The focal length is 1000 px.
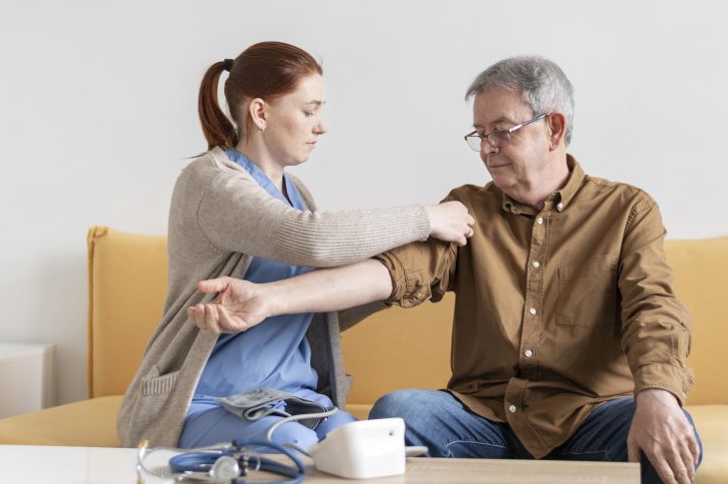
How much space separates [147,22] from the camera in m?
3.03

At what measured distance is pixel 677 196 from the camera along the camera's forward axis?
2671 millimetres

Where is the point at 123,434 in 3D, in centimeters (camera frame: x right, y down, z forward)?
(-46, 36, 191)

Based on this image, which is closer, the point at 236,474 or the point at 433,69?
the point at 236,474

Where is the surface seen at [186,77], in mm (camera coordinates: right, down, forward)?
(-533, -496, 3005)

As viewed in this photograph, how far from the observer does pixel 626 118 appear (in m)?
2.69

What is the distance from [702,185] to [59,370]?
201cm

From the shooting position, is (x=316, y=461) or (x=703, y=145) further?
(x=703, y=145)

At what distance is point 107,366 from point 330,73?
1.04 metres

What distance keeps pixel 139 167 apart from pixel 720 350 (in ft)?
5.74

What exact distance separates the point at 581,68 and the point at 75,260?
1643 mm

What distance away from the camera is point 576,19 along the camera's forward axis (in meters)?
2.72

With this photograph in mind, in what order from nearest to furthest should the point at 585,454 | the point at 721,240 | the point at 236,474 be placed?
the point at 236,474
the point at 585,454
the point at 721,240

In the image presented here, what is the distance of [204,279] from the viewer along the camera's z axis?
190 cm

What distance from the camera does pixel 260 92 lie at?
1978mm

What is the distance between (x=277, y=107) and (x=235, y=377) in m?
0.54

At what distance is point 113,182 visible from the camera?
121 inches

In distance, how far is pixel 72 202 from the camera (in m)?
3.10

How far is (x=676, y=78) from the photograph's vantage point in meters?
2.66

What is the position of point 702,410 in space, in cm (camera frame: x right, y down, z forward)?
(80, 40, 235)

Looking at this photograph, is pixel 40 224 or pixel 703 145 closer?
pixel 703 145

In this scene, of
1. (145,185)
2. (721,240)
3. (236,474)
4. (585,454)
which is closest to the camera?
(236,474)

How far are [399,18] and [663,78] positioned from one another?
76cm
